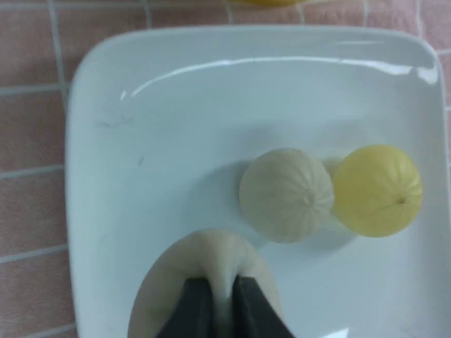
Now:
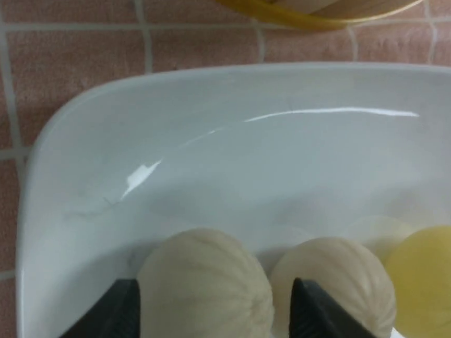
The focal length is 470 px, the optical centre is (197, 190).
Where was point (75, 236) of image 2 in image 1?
[101, 143]
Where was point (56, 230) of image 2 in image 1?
[88, 138]
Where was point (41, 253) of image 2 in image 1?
[79, 153]
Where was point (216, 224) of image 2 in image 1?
[201, 142]
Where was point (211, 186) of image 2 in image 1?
[196, 115]
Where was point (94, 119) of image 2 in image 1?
[111, 61]
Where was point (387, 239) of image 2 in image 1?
[337, 162]
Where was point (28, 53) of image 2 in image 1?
[67, 20]
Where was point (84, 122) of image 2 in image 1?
[105, 63]
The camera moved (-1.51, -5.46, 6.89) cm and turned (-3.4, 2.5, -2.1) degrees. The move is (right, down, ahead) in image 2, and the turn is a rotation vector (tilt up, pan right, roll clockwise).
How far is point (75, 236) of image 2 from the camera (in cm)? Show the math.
Match in image 1: (101, 143)
Lens distortion: small
Corrected for the turn = (101, 143) rotated by (3.4, -2.5, 2.1) degrees = (81, 110)
Shift in y = 110 - 236 = -126 px
Pixels from centre = 110 - 190 = -80 px
Depth = (focal length * move down - pixels from centre * move ahead) / shift = (470 * (-5.46) - (-80) * 6.89) / (-126) = (-2566.2 - (-551.2)) / (-126) = -2015 / (-126) = 16.0 cm
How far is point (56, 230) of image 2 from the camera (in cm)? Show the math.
Match in image 1: (88, 138)
Lens distortion: small
Corrected for the turn = (88, 138) rotated by (3.4, -2.5, 2.1) degrees = (68, 104)
Shift in y = 104 - 230 = -126 px
Pixels from centre = 104 - 190 = -86 px
Depth = (focal length * move down - pixels from centre * move ahead) / shift = (470 * (-5.46) - (-86) * 6.89) / (-126) = (-2566.2 - (-592.54)) / (-126) = -1973.66 / (-126) = 15.7 cm
